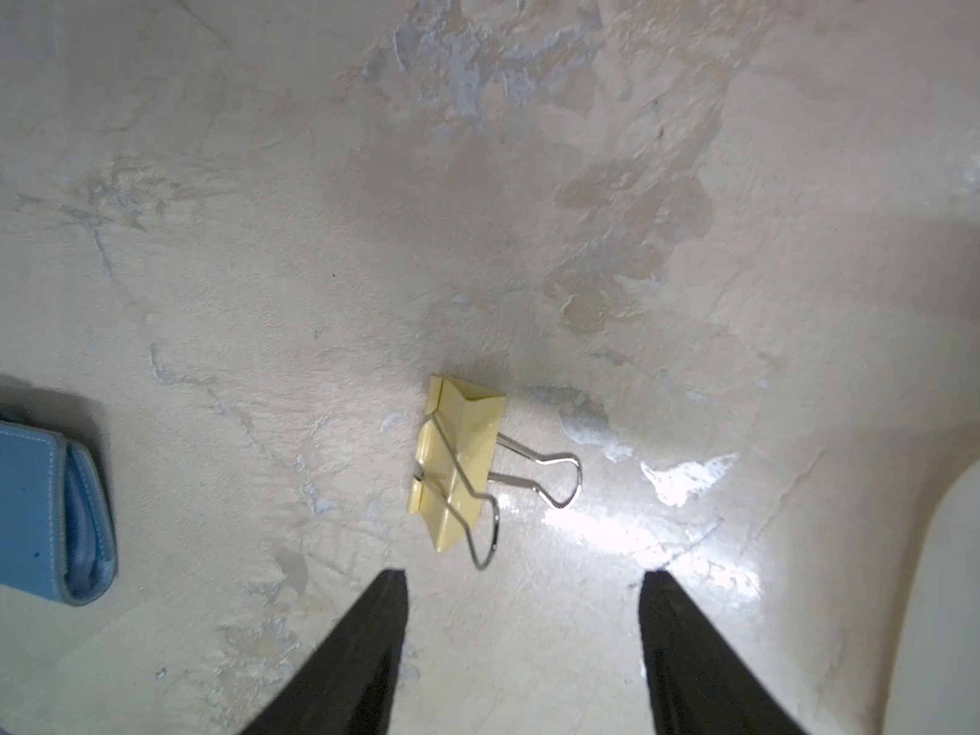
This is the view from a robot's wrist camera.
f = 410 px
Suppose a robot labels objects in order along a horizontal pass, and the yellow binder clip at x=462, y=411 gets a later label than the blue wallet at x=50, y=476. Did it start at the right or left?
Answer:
left
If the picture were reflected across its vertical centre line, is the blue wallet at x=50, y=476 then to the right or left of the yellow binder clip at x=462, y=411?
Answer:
right
